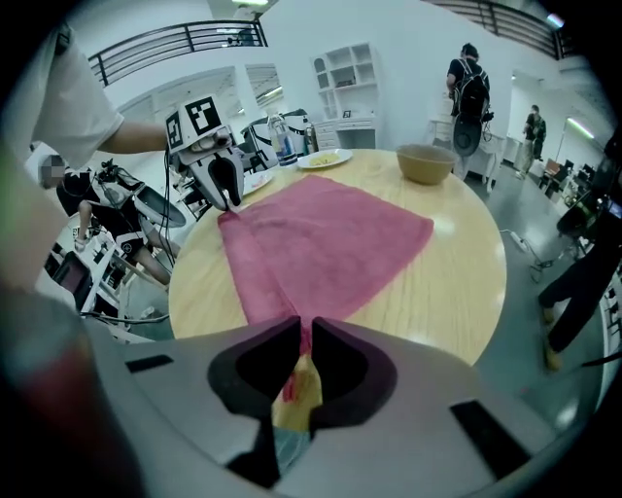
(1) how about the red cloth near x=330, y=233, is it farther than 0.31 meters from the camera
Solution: No
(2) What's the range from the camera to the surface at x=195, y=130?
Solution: It's about 0.147 meters away.
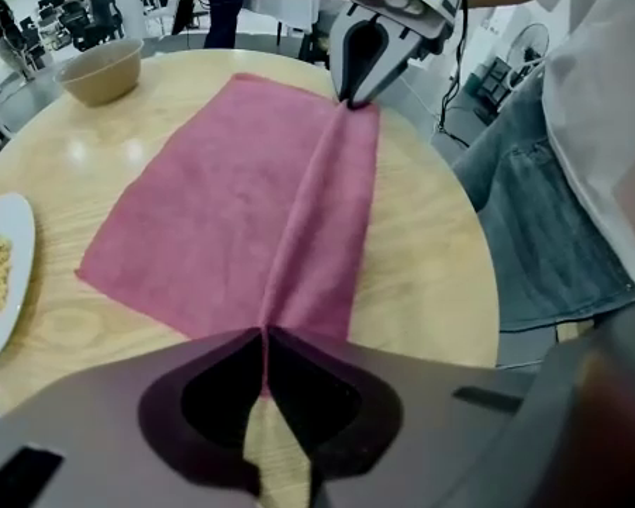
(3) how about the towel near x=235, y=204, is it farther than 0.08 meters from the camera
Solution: Yes
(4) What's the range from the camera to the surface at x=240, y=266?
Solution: It's about 0.126 meters away.
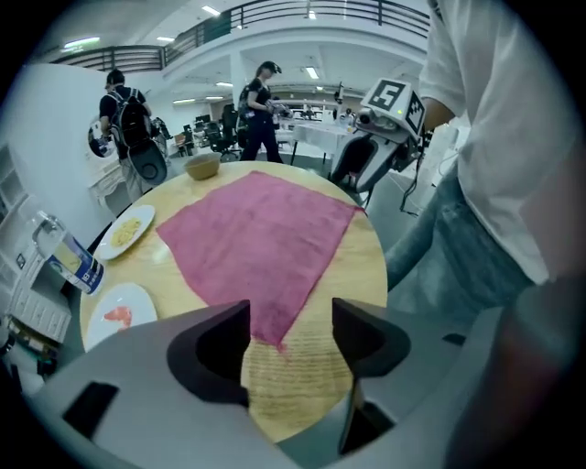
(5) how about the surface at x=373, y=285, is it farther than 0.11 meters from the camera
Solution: Yes
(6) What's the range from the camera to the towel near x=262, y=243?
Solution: It's about 0.187 meters away.
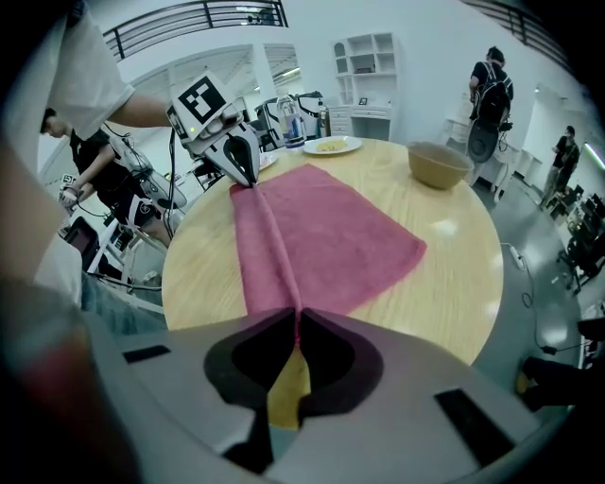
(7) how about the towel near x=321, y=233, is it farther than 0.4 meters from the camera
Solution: No
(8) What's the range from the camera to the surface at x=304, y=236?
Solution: It's about 0.163 meters away.
